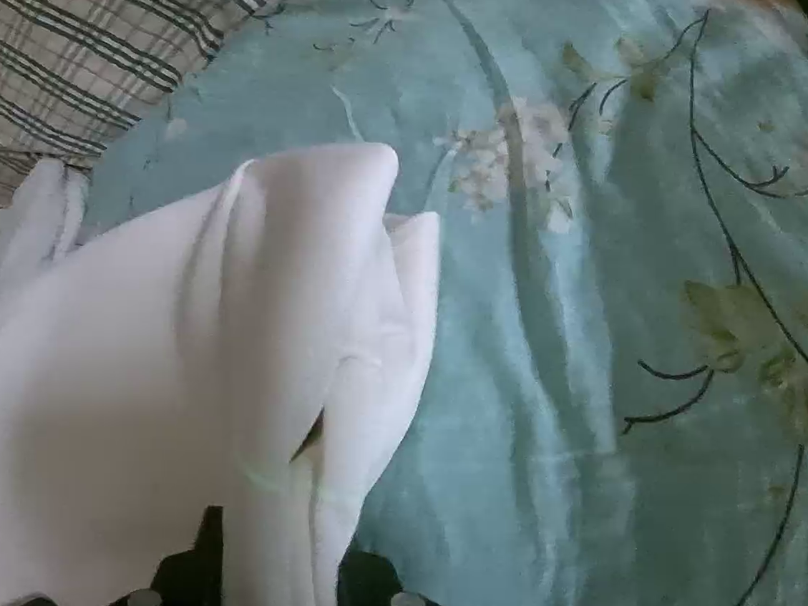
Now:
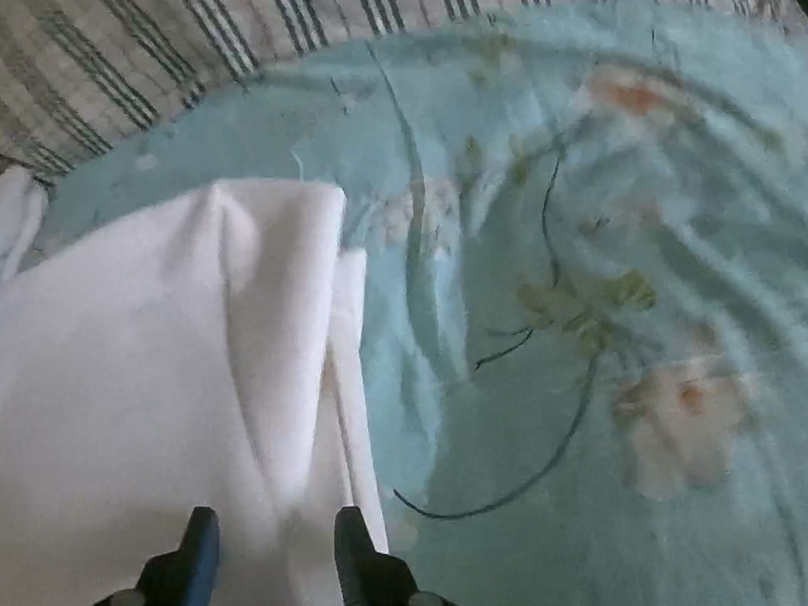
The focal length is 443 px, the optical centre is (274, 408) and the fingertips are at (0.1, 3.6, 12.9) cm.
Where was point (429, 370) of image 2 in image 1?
[555, 431]
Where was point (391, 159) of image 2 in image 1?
[465, 79]
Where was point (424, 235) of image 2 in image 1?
[529, 190]
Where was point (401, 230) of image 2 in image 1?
[498, 183]
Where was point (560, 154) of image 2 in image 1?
[690, 60]
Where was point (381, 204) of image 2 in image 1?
[462, 145]
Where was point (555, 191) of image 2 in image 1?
[701, 116]
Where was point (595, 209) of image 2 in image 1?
[763, 149]
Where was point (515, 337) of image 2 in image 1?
[687, 383]
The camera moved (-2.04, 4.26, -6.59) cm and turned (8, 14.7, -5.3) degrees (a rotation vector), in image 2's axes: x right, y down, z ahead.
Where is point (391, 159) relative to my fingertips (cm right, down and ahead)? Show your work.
Match in image 1: (465, 79)
Lens distortion: too large to triangulate
Estimated depth ≈ 25.2 cm
Right of the camera ≈ 7.7 cm
Down from the camera ≈ -16.5 cm
From the fingertips = (right, down, depth) - fingertips = (7.7, -16.5, 25.2) - (0.1, 3.6, 12.9) = (7.6, -20.1, 12.3) cm
Between the fingers? no
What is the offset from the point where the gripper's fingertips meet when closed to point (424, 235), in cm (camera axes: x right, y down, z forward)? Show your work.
Match in image 1: (529, 190)
Lens distortion: too large to triangulate
Estimated depth ≈ 21.6 cm
Right of the camera ≈ 8.0 cm
Down from the camera ≈ -9.4 cm
From the fingertips = (right, down, depth) - fingertips = (8.0, -9.4, 21.6) - (0.1, 3.6, 12.9) = (7.9, -13.0, 8.7) cm
Between the fingers? no
